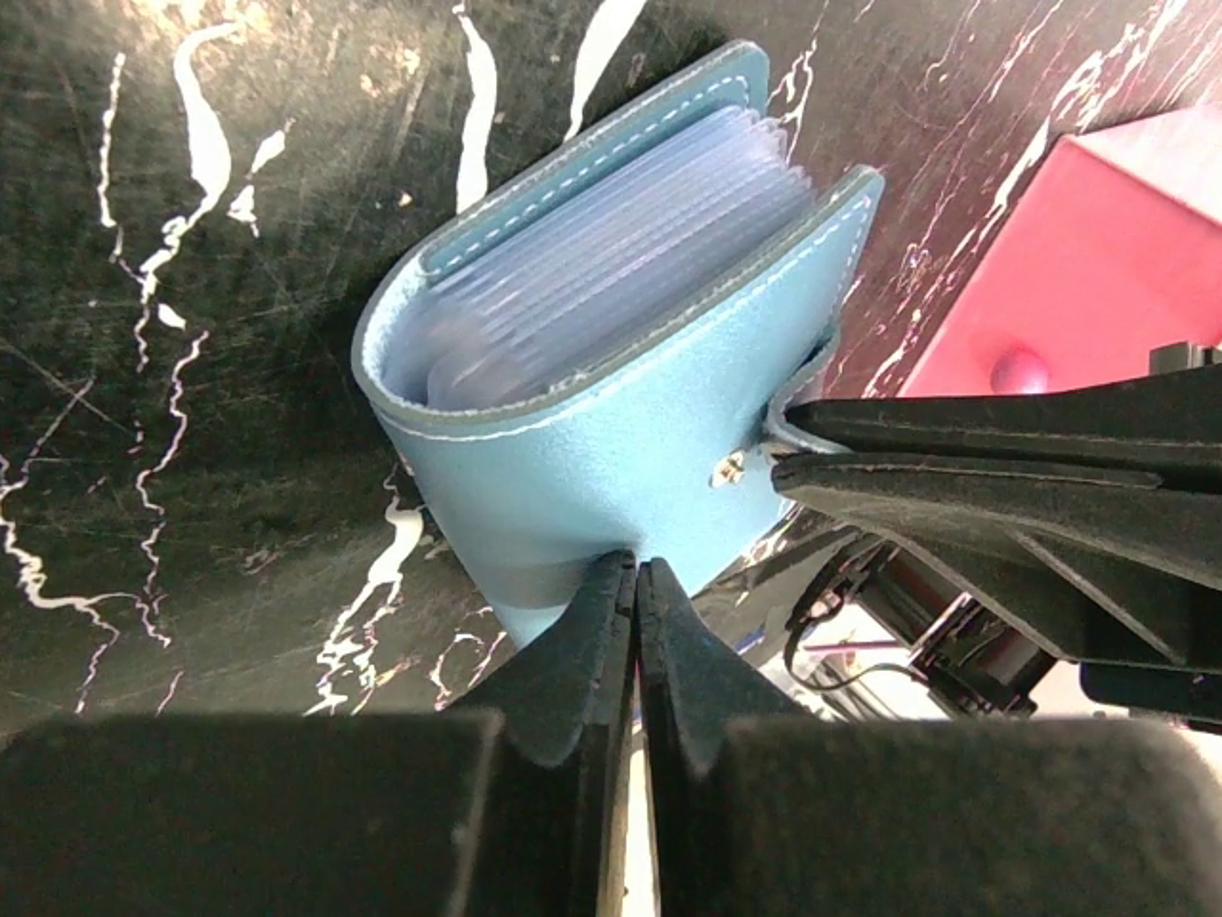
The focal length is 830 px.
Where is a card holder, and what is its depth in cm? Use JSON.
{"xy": [617, 463], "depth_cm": 11.2}
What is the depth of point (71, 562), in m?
0.096
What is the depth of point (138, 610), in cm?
10.9
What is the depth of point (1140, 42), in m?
0.254
